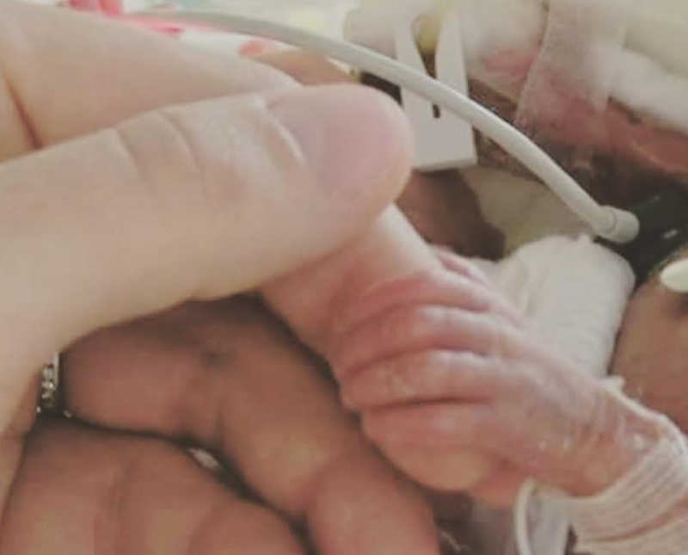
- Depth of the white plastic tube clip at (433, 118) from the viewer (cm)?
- 27.0 cm
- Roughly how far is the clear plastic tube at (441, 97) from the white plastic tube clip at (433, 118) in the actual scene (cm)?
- 2.2 cm
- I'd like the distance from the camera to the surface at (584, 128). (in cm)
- 26.9 cm
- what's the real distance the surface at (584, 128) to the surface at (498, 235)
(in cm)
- 2.1 cm
